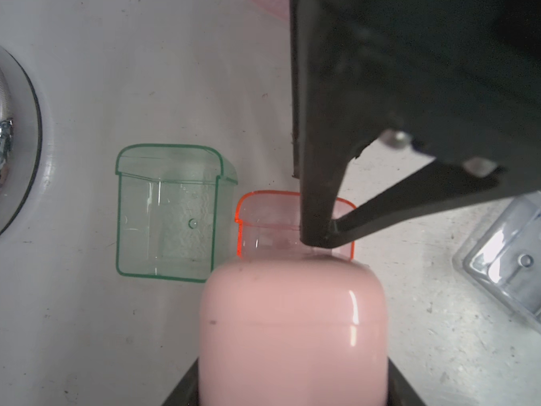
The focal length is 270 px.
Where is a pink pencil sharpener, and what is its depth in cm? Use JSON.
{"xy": [292, 344], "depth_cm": 7.1}
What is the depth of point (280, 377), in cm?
7.1
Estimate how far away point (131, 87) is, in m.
0.18
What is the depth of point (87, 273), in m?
0.17
